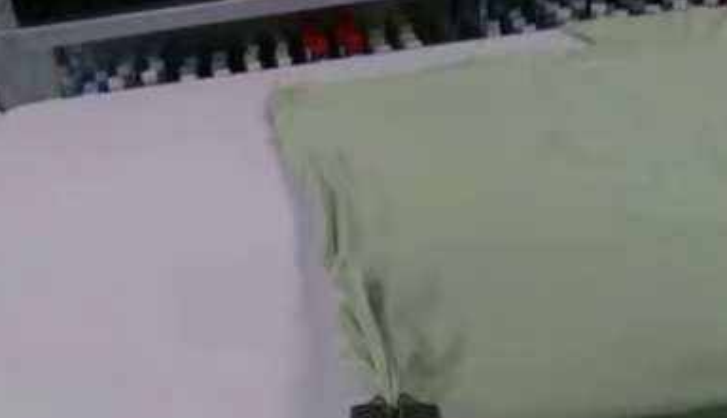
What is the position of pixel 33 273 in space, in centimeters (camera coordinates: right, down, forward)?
(-22.0, 4.3, 40.8)

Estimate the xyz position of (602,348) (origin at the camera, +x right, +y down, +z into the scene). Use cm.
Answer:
(10.8, 6.3, 27.9)

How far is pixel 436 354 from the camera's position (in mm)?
282

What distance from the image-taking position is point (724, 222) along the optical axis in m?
0.38

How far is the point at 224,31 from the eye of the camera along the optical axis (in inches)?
60.63

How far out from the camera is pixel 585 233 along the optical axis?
1.235 feet

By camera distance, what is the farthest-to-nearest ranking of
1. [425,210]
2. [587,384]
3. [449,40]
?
1. [449,40]
2. [425,210]
3. [587,384]

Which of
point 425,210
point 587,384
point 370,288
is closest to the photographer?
point 587,384

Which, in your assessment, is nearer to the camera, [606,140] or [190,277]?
[190,277]

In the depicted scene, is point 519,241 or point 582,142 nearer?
point 519,241

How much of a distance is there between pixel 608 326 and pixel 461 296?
0.07 metres

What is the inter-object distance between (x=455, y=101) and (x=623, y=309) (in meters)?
0.29

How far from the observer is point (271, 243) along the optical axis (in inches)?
16.29

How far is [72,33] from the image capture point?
127.3 centimetres

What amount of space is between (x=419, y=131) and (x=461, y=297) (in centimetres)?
21.9

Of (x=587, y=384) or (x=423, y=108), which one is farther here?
(x=423, y=108)

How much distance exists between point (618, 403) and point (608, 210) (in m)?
0.17

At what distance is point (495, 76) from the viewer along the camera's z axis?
58.4 cm

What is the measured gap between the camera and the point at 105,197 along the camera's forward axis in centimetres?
48.5

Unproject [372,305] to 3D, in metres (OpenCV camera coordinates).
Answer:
(0.005, 0.053, 0.337)

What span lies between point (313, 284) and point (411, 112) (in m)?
0.22

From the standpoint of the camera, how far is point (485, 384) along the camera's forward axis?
0.878ft

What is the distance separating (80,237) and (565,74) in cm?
42.9
